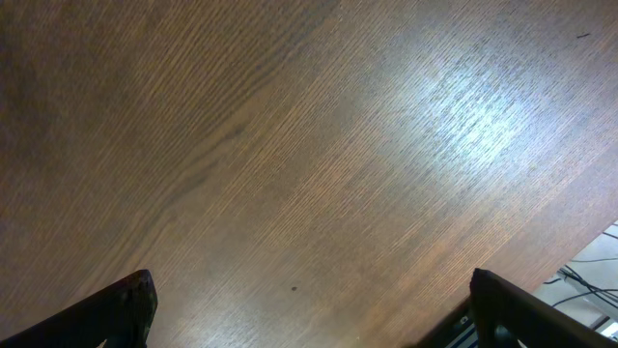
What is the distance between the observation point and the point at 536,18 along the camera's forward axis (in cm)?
23.9

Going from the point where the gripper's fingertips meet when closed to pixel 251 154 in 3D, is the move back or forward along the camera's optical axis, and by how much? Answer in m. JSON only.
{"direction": "forward", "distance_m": 0.153}

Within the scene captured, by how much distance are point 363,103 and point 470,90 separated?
0.091m

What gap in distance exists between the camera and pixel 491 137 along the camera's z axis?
0.273 metres

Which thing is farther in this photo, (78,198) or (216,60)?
(78,198)

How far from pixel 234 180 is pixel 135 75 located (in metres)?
0.102

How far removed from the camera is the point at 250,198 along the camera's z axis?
262mm

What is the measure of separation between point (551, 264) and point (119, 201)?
44.1 centimetres

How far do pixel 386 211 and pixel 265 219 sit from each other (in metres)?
0.110

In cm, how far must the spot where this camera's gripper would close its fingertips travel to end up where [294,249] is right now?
19.6

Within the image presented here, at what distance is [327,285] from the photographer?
0.309 meters

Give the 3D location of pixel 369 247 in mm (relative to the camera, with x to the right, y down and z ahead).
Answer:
(60, 72, 299)

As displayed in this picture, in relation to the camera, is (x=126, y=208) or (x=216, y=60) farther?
(x=126, y=208)

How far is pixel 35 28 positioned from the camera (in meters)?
0.196

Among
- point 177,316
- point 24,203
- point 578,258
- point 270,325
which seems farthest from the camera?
point 578,258

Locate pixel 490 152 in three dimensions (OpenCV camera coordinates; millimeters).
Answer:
(164, -18, 279)

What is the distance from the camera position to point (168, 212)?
0.256 m

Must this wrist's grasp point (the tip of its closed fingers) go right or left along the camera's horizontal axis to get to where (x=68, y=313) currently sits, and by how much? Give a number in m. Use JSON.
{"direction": "left", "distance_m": 0.052}

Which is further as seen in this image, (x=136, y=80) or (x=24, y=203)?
(x=24, y=203)

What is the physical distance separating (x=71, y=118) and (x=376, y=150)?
0.228 metres

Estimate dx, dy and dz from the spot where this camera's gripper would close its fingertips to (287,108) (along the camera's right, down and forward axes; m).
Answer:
(-0.014, -0.083, 0.143)

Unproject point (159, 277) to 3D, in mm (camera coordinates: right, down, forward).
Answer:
(-131, 94, 278)

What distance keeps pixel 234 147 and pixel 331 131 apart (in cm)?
7.7

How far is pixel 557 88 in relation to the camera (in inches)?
10.42

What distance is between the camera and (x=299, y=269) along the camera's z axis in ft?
0.972

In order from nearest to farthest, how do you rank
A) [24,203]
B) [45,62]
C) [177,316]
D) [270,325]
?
[45,62], [24,203], [177,316], [270,325]

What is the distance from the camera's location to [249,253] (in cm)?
28.2
